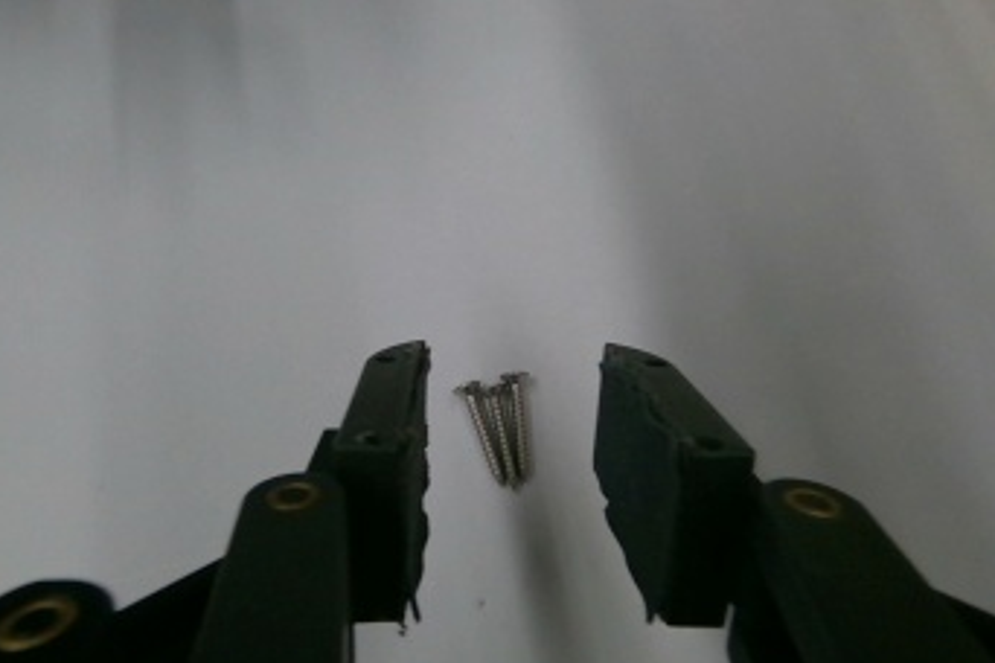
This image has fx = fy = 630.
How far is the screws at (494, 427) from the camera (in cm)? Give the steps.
Physical size ≈ 2.2 cm
Edge pixels: (493, 385), (496, 478)
Size in pixels = √((496 - 493)² + (478 - 385)²) = 93 px
Depth = focal length × physical size / size in pixels = 630 × 2.2 / 93 = 14.9 cm
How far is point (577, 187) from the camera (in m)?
0.166
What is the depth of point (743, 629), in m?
0.066
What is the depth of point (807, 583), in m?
0.055
